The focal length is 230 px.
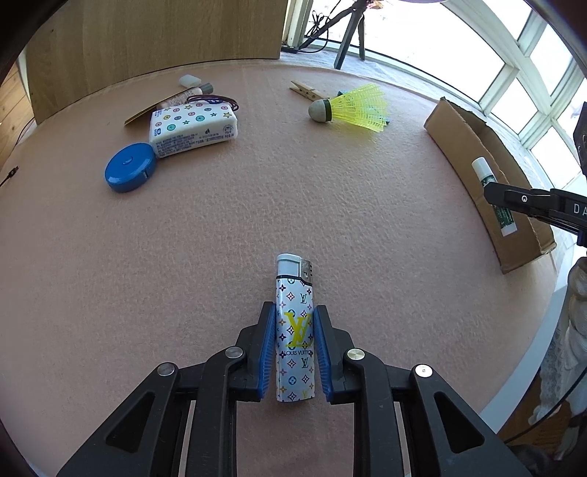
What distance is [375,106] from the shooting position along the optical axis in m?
0.187

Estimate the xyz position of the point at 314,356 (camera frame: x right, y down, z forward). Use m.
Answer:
(0.010, 0.056, 0.111)

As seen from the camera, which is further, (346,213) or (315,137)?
(315,137)

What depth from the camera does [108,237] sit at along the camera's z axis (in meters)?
0.125

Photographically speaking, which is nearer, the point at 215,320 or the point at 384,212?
the point at 215,320

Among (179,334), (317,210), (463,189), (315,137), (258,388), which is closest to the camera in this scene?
(258,388)

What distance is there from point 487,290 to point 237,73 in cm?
42.3

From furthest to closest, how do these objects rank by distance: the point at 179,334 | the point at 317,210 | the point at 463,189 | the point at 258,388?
the point at 463,189 → the point at 317,210 → the point at 179,334 → the point at 258,388

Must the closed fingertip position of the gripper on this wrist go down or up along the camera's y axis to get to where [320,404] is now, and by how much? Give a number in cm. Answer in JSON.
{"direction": "down", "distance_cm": 5.5}

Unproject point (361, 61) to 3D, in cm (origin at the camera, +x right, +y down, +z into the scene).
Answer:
(16.6, -47.2, 39.9)

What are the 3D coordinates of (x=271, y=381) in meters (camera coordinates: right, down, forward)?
(-0.013, 0.073, 0.110)

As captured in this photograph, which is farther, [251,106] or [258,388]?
[251,106]

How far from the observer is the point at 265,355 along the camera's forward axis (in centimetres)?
7.9

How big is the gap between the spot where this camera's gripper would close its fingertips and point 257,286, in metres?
0.026

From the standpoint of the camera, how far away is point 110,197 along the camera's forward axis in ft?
0.450

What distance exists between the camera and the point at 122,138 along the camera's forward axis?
165 mm

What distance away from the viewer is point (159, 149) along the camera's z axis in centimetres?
14.7

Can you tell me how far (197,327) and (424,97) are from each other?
0.579m

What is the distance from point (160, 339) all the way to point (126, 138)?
20.5 centimetres

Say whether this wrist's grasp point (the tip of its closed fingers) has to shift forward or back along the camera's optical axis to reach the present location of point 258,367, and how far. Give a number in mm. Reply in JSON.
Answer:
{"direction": "back", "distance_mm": 58}

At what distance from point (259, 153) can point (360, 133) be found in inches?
4.82

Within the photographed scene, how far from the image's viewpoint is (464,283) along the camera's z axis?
0.536ft

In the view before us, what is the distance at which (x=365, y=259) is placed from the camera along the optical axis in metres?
0.154

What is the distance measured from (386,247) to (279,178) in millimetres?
98

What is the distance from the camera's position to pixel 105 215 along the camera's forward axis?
0.130 meters

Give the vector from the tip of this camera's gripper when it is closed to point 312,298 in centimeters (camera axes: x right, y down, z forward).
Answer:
(1.0, -0.8, -0.6)
